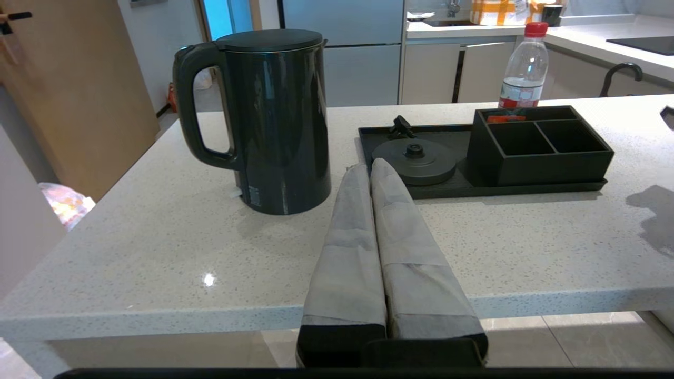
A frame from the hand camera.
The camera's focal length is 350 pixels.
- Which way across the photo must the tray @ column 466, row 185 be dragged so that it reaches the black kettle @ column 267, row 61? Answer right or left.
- left
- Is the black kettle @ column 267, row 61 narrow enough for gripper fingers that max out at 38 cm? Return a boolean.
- true
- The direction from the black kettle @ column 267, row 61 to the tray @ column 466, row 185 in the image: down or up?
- down
